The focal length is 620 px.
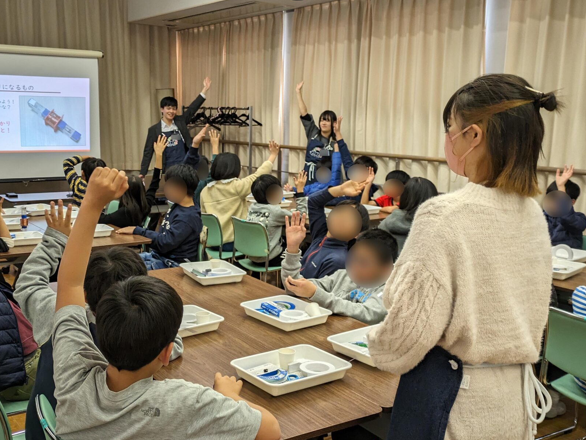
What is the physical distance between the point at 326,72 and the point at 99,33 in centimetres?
364

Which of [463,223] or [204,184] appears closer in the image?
[463,223]

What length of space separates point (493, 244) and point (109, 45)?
325 inches

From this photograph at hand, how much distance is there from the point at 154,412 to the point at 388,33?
17.6 ft

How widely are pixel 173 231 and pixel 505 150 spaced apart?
263 cm

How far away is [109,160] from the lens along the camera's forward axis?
28.7 feet

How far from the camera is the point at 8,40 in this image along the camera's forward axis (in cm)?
775

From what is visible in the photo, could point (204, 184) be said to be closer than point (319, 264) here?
No

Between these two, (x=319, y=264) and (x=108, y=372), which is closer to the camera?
(x=108, y=372)

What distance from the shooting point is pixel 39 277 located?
1.88 m

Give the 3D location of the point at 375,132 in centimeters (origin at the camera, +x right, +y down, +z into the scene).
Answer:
(84, -89, 626)

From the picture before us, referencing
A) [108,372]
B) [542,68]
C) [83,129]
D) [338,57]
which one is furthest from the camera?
[83,129]

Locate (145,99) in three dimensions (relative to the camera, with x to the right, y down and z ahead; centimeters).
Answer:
(-218, -178, 896)

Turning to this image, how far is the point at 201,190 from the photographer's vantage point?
5054mm

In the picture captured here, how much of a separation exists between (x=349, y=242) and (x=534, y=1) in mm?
3135

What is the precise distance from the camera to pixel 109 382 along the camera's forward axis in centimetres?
139

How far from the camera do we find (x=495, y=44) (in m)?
5.20

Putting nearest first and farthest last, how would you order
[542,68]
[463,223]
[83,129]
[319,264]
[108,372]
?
[463,223] < [108,372] < [319,264] < [542,68] < [83,129]

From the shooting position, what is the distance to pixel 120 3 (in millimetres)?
8489

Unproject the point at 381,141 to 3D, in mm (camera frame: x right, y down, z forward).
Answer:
(886, -794, 6214)

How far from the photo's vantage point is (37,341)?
6.03 ft

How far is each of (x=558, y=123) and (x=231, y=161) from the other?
2553 millimetres

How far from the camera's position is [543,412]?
1.36 m
